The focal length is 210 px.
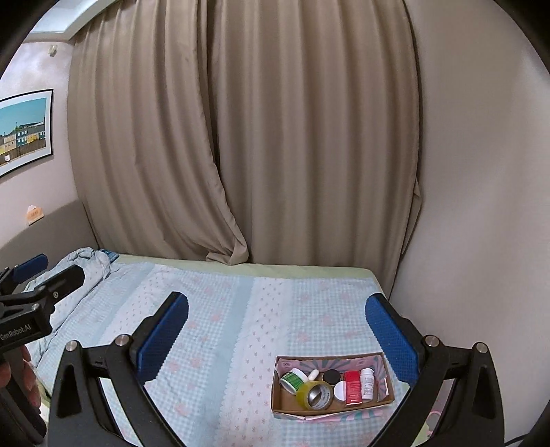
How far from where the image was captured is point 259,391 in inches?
17.99

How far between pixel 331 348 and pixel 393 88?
958mm

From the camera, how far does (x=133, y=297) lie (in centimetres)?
75.7

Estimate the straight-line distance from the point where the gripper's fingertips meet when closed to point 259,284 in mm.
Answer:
757

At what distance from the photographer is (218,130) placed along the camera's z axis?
79.8 centimetres

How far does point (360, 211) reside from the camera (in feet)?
2.92

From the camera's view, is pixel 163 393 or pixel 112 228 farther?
pixel 112 228

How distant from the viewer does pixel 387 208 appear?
0.83 meters

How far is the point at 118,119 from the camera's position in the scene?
2.342ft

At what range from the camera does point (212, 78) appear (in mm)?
706

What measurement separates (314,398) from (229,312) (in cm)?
44.3

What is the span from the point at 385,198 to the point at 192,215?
868mm

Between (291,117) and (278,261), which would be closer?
(291,117)

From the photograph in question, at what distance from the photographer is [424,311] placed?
664mm

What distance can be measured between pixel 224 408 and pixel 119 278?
849 mm

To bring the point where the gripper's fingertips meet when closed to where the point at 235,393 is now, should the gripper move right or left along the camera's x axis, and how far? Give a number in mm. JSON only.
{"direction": "left", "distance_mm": 112}

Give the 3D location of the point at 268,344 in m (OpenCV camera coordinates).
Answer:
(-0.022, 0.357, 0.603)

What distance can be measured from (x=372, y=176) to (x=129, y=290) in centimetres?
120.5

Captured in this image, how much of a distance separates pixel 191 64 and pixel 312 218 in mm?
870

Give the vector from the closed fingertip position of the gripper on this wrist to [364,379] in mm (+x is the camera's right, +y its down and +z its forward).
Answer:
(233, 355, 294)

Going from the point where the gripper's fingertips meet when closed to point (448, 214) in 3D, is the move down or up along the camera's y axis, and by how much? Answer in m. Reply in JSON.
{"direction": "up", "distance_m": 0.099}

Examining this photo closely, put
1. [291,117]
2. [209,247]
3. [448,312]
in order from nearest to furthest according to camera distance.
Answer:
[448,312] → [291,117] → [209,247]

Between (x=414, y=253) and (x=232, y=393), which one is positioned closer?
(x=232, y=393)

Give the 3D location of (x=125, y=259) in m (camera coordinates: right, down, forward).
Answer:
(-0.885, 0.165, 1.004)

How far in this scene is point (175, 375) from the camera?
0.48 meters

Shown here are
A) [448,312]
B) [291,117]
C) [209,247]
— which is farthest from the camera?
[209,247]

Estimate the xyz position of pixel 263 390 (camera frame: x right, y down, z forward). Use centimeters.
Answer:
(-3.3, 43.6, 45.9)
